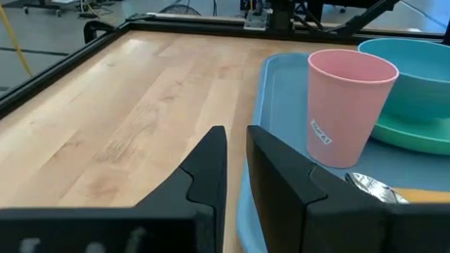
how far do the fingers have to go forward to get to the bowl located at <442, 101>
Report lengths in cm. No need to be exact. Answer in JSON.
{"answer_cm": 22}
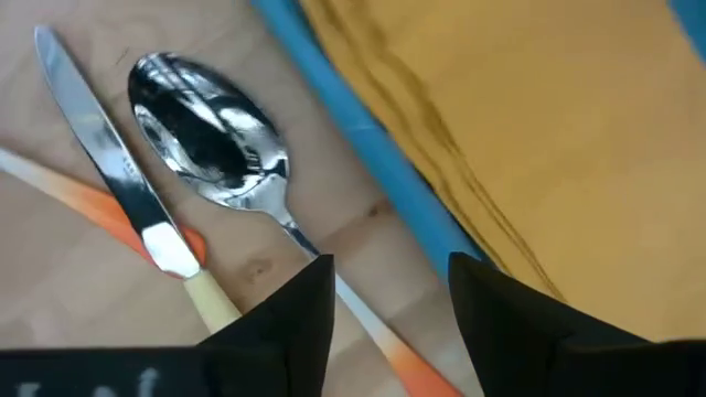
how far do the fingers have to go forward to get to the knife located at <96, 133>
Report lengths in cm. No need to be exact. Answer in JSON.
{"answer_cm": 5}
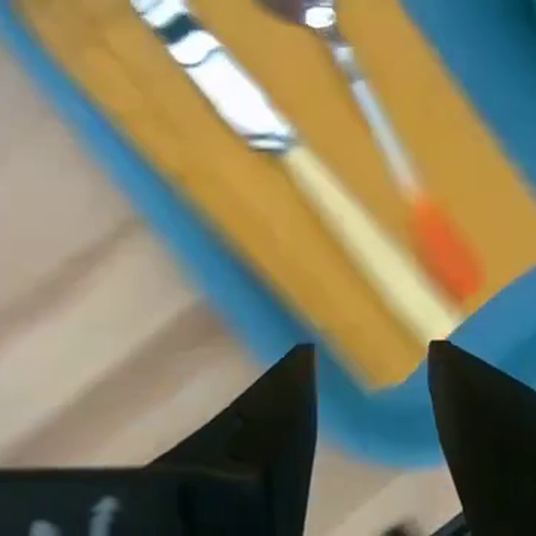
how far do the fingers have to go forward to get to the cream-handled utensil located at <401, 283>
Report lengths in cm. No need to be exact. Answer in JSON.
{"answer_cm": 11}
